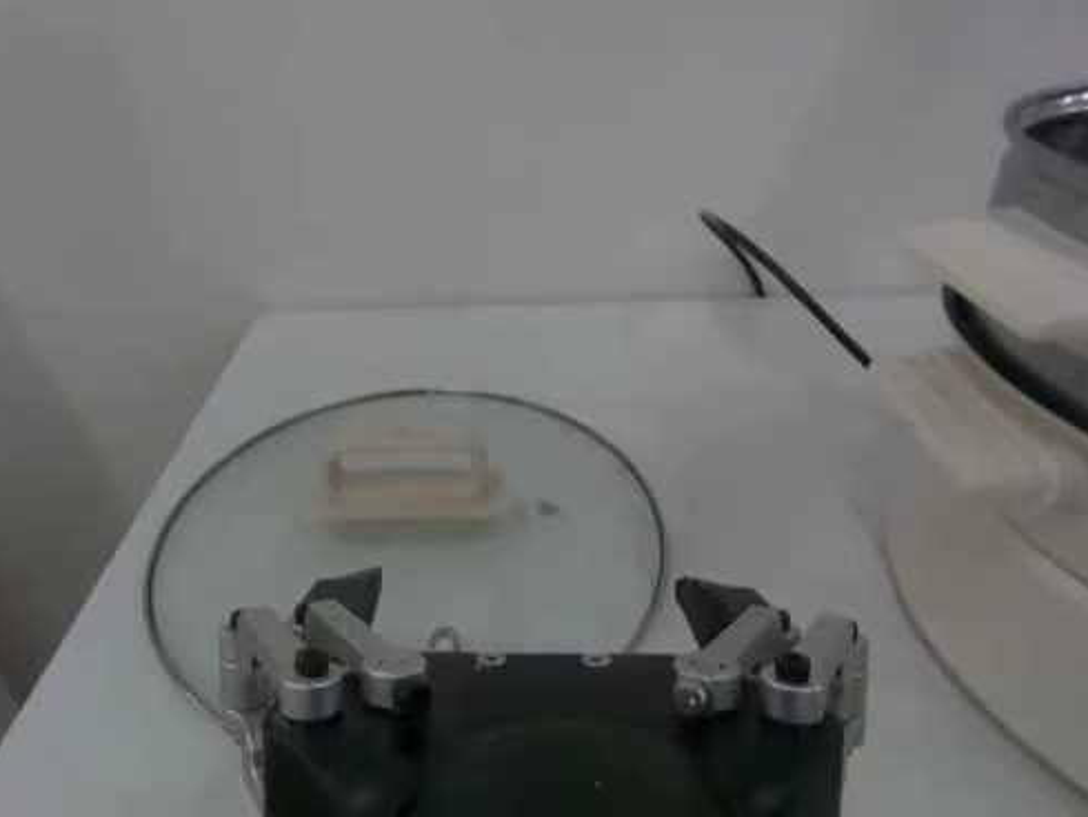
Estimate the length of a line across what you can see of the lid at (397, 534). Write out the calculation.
Real span ≈ 27.8 cm
Edges: (152, 564), (654, 503)
Span in pixels = sqrt((654 - 152)^2 + (564 - 503)^2) = 506 px
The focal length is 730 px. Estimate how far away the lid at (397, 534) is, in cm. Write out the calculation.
Depth = focal length * real span / span in pixels = 730 * 27.8 / 506 = 40.1 cm
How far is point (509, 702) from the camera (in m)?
0.144
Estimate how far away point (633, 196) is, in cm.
59.7
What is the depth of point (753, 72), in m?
0.546
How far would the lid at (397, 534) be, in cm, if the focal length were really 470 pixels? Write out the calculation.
Depth = focal length * real span / span in pixels = 470 * 27.8 / 506 = 25.8 cm
